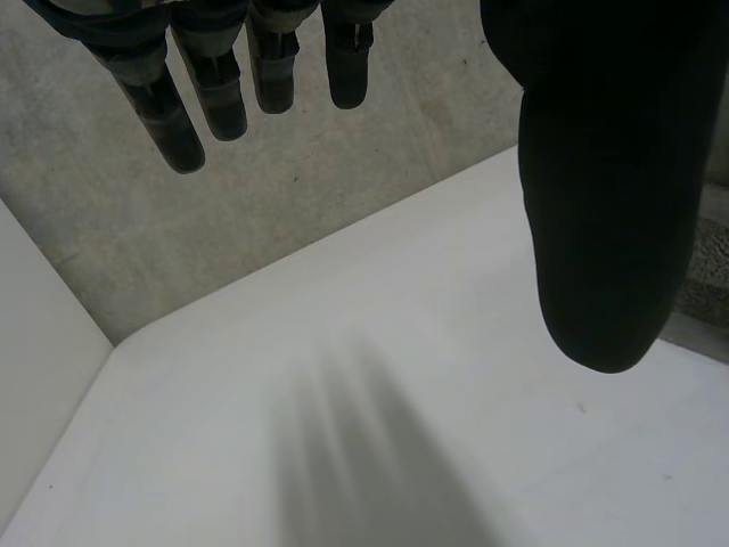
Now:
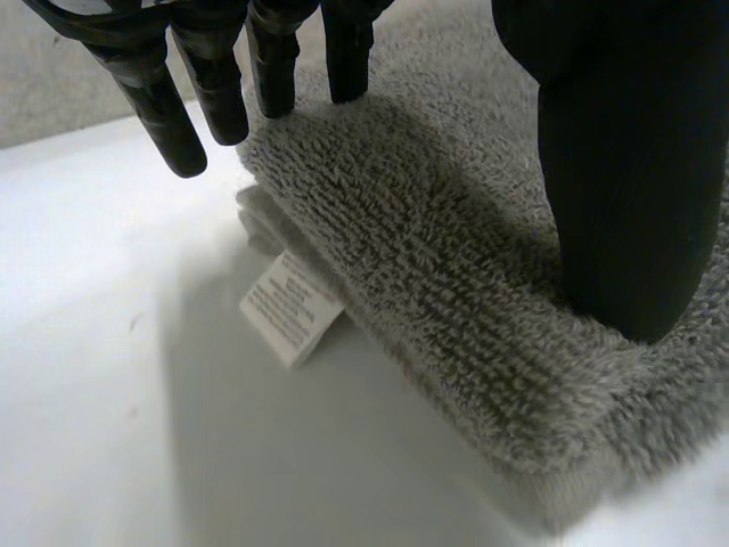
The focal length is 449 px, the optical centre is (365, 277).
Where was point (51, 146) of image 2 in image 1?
[295, 261]
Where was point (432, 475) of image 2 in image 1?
out of view
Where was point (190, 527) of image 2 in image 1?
out of view
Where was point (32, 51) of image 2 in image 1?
[279, 192]
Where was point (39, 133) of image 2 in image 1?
[282, 252]
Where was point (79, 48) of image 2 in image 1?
[310, 182]
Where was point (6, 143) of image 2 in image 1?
[260, 264]
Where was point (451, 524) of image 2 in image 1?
out of view
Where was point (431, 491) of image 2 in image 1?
out of view
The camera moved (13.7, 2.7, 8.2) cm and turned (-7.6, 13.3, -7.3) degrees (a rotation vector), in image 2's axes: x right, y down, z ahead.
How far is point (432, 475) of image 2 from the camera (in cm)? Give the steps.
Same point in image 1: out of view, so can't triangulate
Estimated depth ≈ 29.1 cm
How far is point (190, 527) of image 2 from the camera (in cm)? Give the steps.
Same point in image 1: out of view, so can't triangulate
Estimated depth ≈ 27.6 cm
